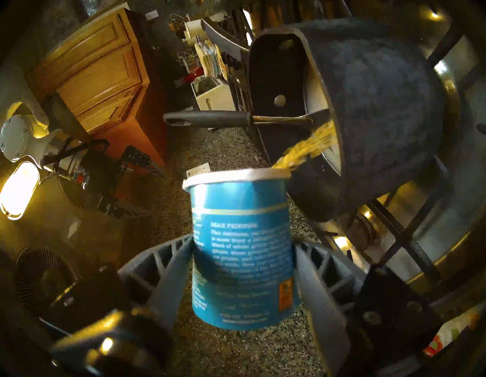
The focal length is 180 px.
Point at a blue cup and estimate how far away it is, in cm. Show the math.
Location: (243, 283)
Edges: (235, 170), (248, 329)
Size in the image = sqrt((248 - 235)^2 + (329 - 170)^2) = 160 px
Real size: about 7.8 cm
Distance = focal length * real size / size in the image = 180 * 7.8 / 160 = 8.8 cm
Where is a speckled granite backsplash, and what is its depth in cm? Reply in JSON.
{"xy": [281, 350], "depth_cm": 35.1}
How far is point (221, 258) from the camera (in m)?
0.09
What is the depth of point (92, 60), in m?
1.14
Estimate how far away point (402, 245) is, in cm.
18.2
